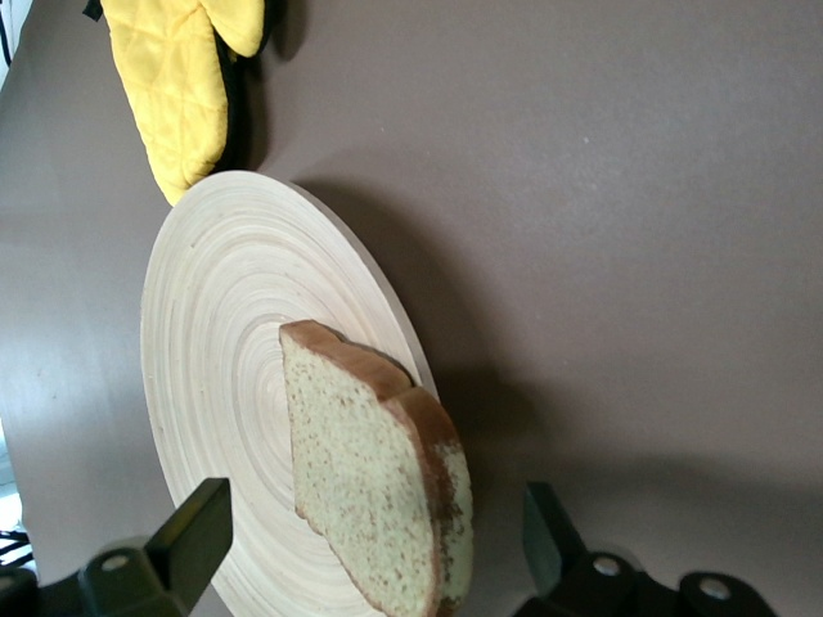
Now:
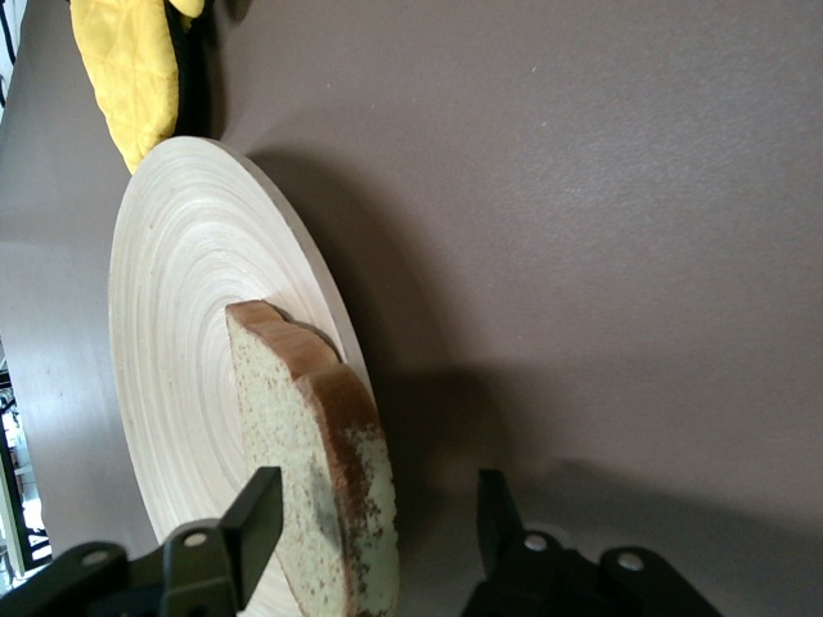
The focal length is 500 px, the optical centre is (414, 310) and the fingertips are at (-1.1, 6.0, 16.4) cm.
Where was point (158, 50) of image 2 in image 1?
[209, 84]
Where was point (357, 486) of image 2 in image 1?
[446, 492]
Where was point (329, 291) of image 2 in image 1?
[403, 320]
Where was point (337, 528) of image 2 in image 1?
[428, 528]
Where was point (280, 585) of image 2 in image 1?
[334, 581]
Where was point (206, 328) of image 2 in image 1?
[244, 342]
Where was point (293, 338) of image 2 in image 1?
[366, 362]
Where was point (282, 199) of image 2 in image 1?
[350, 234]
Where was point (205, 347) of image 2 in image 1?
[242, 359]
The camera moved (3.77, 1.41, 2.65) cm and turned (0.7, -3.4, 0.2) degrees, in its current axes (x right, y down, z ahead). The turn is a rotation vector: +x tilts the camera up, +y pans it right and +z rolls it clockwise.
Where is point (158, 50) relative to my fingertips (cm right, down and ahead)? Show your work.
Match in image 1: (209, 84)
Lens distortion: small
Without the rotation = (209, 84) rotated by (-0.7, 3.4, -0.2) degrees = (243, 97)
Parallax in x = 243 - 158 = 85 px
Pixels from centre = 243 - 414 = -171 px
Depth = (focal length · move right - pixels from centre · move ahead) / parallax = (500 · 3.77 - (-171) · 2.65) / 85 = (1885 - (-453.15)) / 85 = 2338.15 / 85 = 27.5 cm
Right of the camera ≈ -14.3 cm
Down from the camera ≈ -14.6 cm
Offset = (right, down, depth) - fingertips = (-14.3, -14.6, 27.5) - (-1.1, 6.0, 16.4) = (-13.2, -20.6, 11.1) cm
Is that point where the fingertips would close? no
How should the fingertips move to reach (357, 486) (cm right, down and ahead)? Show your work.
Match in image 1: (446, 492)
Lens distortion: small
Without the rotation = (446, 492) rotated by (-0.7, 3.4, -0.2) degrees = (477, 500)
Parallax in x = 477 - 357 = 120 px
Pixels from centre = 477 - 414 = 63 px
Depth = (focal length · move right - pixels from centre · move ahead) / parallax = (500 · 3.77 - 63 · 2.65) / 120 = (1885 - 166.95) / 120 = 1718.05 / 120 = 14.3 cm
Right of the camera = (x - centre x) · depth / focal length = (357 - 414) · 14.3 / 500 = -1.6 cm
Down from the camera = (y - centre y) · depth / focal length = (486 - 310) · 14.3 / 500 = 5.0 cm
Offset = (right, down, depth) - fingertips = (-1.6, 5.0, 14.3) - (-1.1, 6.0, 16.4) = (-0.5, -1.0, -2.1) cm
Is that point where the fingertips would close? maybe
